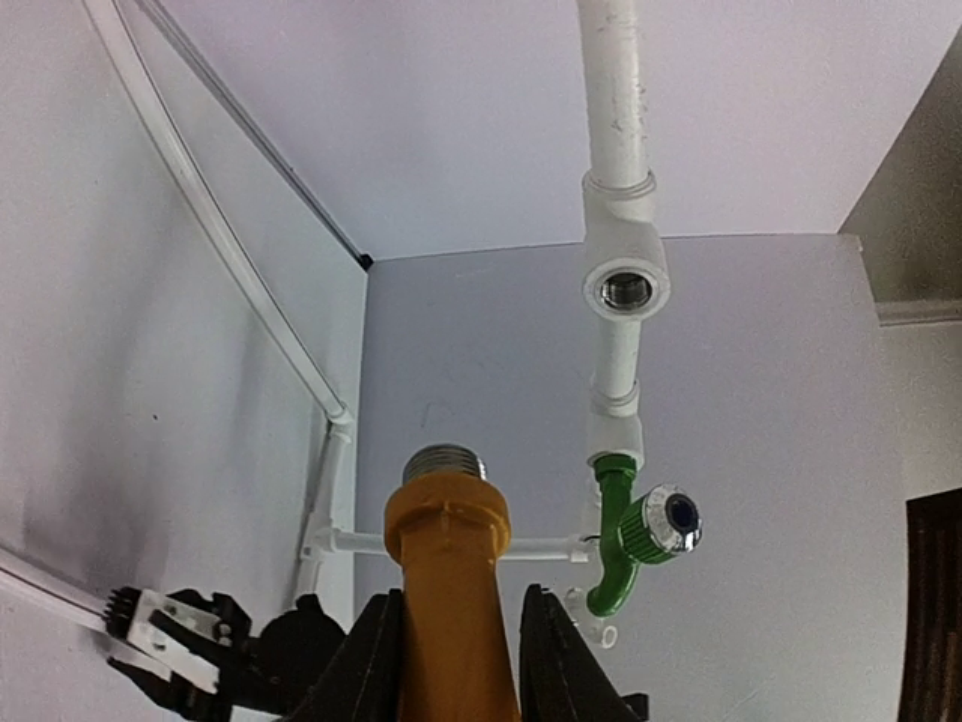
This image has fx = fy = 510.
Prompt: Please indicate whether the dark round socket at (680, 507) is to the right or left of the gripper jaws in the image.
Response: Right.

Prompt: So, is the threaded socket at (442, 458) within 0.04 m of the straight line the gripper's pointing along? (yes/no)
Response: Yes.

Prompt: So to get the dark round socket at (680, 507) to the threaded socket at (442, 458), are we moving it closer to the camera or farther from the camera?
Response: Closer.

